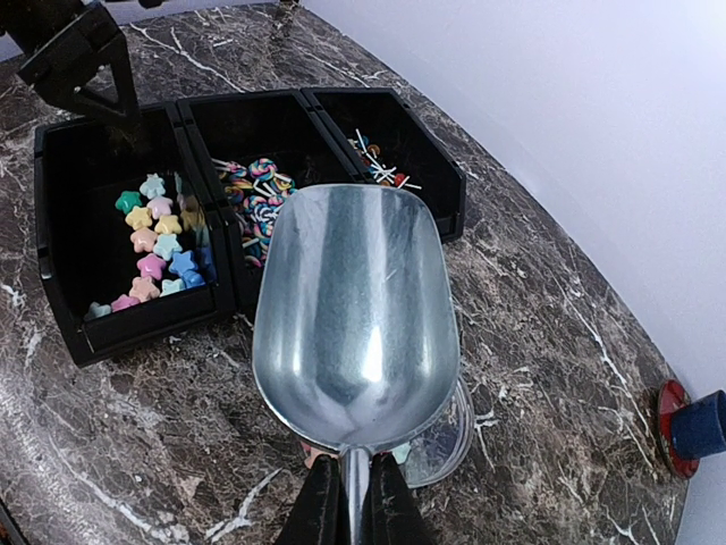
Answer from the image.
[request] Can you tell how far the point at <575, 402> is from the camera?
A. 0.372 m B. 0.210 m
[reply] A. 0.372 m
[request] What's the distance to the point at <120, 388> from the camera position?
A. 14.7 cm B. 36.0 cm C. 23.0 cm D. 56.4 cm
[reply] C. 23.0 cm
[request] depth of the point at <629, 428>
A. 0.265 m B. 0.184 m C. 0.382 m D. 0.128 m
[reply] C. 0.382 m
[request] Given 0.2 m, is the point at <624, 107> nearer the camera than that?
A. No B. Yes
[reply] A. No
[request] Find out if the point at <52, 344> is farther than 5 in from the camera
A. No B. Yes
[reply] B. Yes
